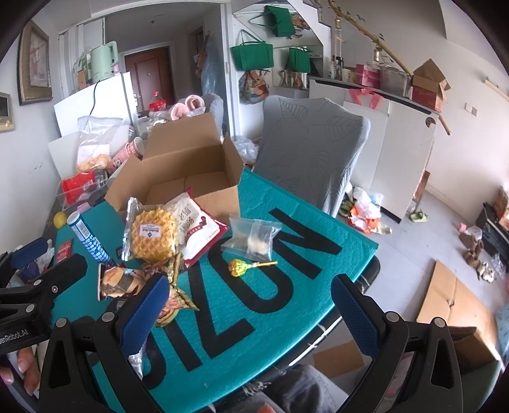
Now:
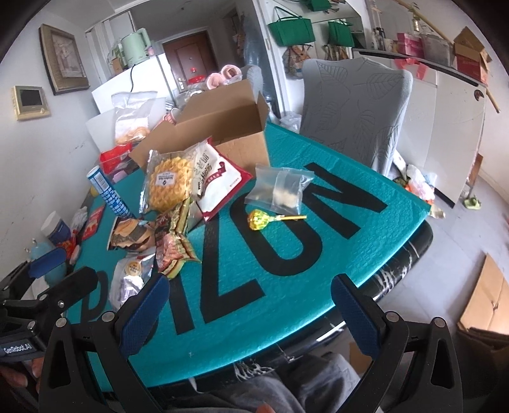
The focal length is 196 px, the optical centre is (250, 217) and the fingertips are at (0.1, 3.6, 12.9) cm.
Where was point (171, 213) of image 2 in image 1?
[165, 268]
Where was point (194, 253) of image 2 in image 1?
[192, 303]
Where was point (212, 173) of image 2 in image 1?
[194, 226]
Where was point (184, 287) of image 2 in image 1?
[182, 330]
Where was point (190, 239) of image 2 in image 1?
[181, 288]
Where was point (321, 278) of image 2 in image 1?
[296, 311]
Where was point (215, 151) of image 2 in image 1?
[197, 205]
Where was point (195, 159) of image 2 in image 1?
[176, 212]
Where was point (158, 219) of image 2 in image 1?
[148, 270]
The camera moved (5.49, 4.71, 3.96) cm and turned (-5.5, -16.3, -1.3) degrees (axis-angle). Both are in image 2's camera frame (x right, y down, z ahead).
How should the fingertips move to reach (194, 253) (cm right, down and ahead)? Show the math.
In image 1: (192, 303)
Lens distortion: too large to triangulate
Depth by eye ≈ 21.3 cm
Right of the camera ≈ -6.4 cm
Down from the camera ≈ 4.2 cm
Offset = (right, down, depth) - fingertips = (-6.4, 4.2, 21.3) - (0.1, 3.6, 12.9) = (-6.5, 0.6, 8.4) cm
Is that point where the fingertips would close? no
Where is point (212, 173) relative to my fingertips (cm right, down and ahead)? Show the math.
In image 1: (194, 226)
Lens distortion: small
With the camera's turn undone = (194, 226) rotated by (5.5, 16.3, 1.3) degrees = (251, 206)
Parallax in x = 251 - 212 = 39 px
Pixels from centre = 251 - 250 = 1 px
Depth = (focal length · move right - pixels from centre · move ahead) / parallax = (196 · 5.49 - 1 · 3.96) / 39 = (1076.04 - 3.96) / 39 = 1072.08 / 39 = 27.5 cm
Right of the camera ≈ -5.6 cm
Down from the camera ≈ -6.4 cm
Offset = (right, down, depth) - fingertips = (-5.6, -6.4, 27.5) - (0.1, 3.6, 12.9) = (-5.7, -10.0, 14.6) cm
Is that point where the fingertips would close? no
